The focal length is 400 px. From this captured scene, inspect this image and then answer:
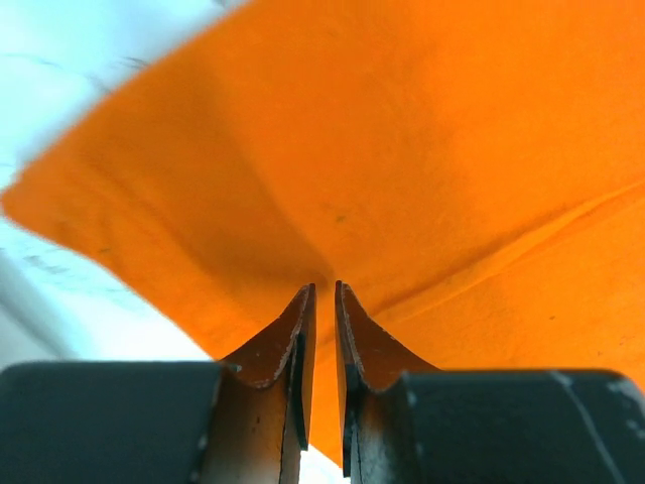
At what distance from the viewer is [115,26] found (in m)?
0.116

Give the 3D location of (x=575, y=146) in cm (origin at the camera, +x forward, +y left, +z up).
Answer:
(14.1, -8.9, 3.5)

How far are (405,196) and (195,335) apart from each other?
0.354ft

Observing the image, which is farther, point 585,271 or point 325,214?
point 585,271

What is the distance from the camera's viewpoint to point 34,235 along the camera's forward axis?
146mm

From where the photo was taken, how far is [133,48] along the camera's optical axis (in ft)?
0.390

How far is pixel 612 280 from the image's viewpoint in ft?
0.571

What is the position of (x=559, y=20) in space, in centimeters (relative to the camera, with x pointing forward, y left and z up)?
(12.0, -7.1, 6.8)

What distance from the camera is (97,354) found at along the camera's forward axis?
176 millimetres

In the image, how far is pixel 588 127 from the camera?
0.452 feet

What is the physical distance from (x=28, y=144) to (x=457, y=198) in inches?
5.88

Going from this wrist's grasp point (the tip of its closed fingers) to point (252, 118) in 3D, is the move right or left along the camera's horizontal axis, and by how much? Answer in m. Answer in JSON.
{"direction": "left", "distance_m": 0.023}

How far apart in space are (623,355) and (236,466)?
223 mm

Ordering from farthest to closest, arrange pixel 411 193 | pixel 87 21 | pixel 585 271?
pixel 585 271 > pixel 411 193 > pixel 87 21

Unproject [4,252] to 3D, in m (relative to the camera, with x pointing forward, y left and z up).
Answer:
(0.148, 0.123, -0.004)

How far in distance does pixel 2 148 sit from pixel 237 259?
8.6cm

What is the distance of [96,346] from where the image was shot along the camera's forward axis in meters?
0.173

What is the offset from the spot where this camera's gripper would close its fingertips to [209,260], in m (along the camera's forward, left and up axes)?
(0.005, 0.045, 0.012)

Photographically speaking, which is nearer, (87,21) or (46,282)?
(87,21)

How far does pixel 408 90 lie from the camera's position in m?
0.127

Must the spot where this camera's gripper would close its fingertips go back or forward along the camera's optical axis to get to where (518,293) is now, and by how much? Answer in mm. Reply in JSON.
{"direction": "forward", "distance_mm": 24}

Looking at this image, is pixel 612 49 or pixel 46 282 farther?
pixel 46 282

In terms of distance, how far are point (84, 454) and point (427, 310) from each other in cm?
15.8

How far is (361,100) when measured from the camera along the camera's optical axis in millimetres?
128

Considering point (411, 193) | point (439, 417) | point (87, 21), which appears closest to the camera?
point (439, 417)

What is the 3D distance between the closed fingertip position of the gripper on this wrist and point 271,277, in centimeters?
2.4

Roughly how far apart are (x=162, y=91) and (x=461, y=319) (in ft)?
0.489
